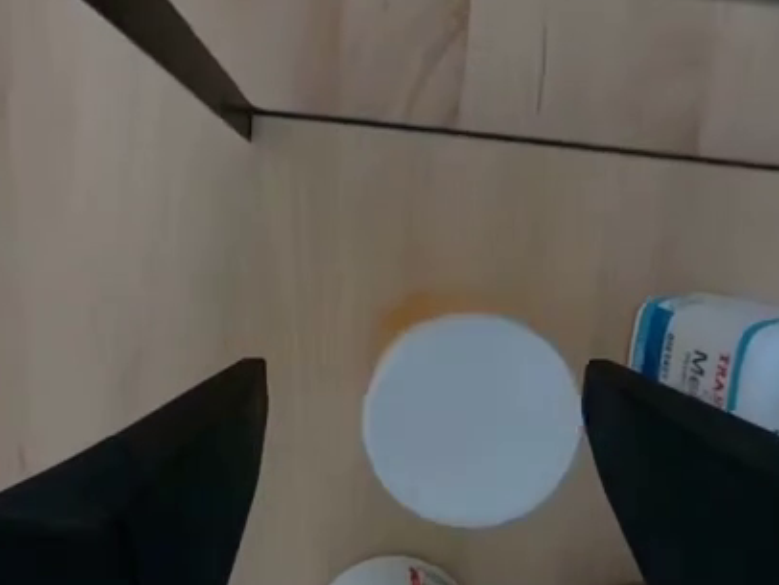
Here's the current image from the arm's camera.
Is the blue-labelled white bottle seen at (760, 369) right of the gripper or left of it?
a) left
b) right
b
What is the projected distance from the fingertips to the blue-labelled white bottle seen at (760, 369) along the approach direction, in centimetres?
2.4 centimetres
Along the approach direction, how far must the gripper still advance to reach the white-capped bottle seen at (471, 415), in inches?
0.6 inches
